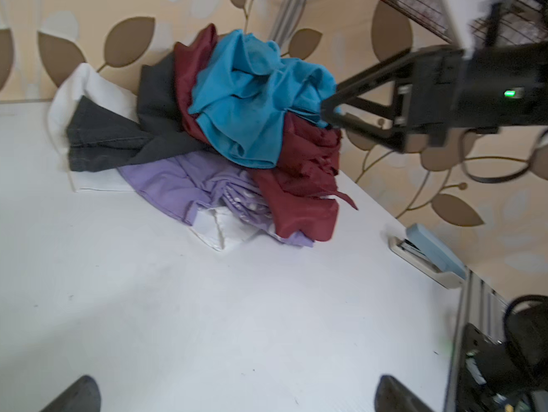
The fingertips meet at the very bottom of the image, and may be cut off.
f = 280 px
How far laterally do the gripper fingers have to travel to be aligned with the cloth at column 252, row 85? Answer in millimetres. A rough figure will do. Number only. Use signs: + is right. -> 28
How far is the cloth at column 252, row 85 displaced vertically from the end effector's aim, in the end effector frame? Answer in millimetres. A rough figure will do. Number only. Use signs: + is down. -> -84
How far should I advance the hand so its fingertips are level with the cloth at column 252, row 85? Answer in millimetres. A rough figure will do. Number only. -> 441
